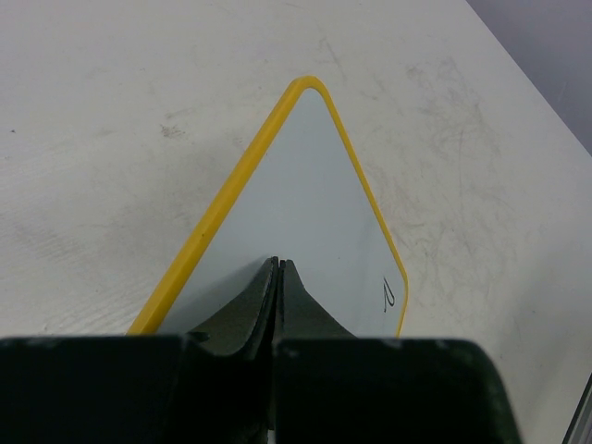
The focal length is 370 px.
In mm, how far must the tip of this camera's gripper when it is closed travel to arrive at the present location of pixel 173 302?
50

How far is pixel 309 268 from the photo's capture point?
0.188m

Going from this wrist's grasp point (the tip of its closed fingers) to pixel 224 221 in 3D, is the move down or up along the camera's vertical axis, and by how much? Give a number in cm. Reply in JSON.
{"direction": "up", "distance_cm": 1.9}

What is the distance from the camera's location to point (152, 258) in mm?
258

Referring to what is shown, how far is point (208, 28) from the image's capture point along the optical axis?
36.1 centimetres

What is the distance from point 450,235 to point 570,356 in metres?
0.192

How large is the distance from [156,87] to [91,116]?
0.062 m

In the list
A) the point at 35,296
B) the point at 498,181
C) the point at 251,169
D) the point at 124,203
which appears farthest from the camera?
the point at 498,181

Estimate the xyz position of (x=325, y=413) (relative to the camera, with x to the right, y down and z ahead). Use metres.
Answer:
(0.003, 0.015, 0.029)

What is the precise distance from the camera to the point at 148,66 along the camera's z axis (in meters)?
0.316

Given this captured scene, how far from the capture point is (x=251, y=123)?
1.113ft

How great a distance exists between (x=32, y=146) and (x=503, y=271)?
0.459 m

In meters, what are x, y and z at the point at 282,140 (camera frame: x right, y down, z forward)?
(-0.005, -0.039, 0.166)

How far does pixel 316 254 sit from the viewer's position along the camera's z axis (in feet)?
0.632

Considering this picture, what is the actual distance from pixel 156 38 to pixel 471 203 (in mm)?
378

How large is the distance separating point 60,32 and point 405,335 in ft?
1.265

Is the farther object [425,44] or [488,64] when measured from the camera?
[488,64]

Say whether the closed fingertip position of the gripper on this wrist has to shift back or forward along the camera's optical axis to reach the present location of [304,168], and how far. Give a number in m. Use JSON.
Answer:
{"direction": "forward", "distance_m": 0.032}

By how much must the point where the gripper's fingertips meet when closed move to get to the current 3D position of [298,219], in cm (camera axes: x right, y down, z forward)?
(0.7, -2.0, 2.6)

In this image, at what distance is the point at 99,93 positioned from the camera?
28.8cm

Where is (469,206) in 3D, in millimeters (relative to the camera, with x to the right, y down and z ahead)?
(205, -23, 423)

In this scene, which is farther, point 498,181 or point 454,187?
point 498,181

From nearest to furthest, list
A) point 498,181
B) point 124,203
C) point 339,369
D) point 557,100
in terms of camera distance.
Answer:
point 339,369
point 124,203
point 498,181
point 557,100

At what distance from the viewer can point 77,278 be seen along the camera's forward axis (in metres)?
0.234

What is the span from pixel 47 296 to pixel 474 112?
0.533m

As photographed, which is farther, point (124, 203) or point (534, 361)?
point (534, 361)

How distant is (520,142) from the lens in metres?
0.526
